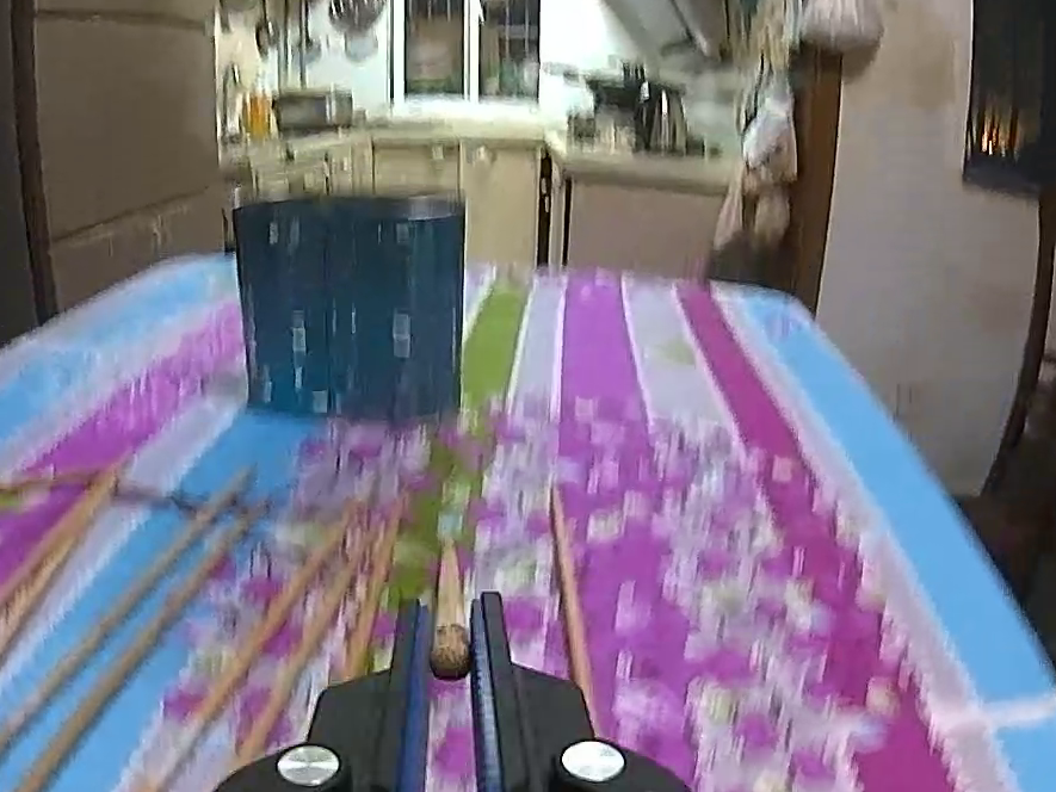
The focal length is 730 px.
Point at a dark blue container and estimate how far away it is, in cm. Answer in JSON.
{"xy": [350, 285], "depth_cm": 42.4}
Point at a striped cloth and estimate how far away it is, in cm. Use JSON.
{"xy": [801, 625], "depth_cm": 29.3}
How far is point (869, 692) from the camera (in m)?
0.253
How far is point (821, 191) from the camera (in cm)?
138.0
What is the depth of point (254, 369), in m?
0.469
